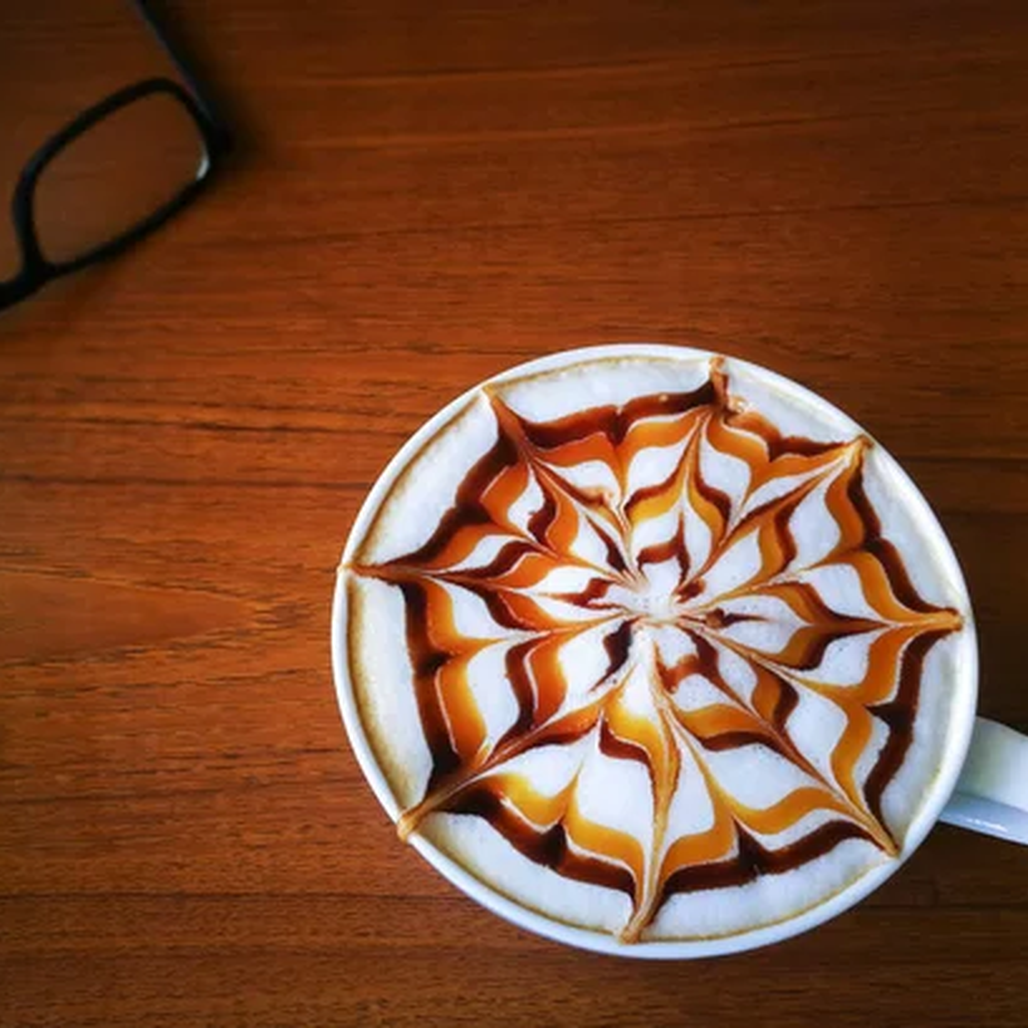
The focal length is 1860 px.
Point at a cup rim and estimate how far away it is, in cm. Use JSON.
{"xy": [594, 936], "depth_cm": 31.5}
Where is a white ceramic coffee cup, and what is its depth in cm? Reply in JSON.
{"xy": [973, 745], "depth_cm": 32.6}
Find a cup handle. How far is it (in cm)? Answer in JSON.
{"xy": [1024, 790], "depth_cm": 32.3}
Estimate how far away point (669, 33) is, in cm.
43.4
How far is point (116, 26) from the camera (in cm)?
44.6
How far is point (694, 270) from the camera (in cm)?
40.8
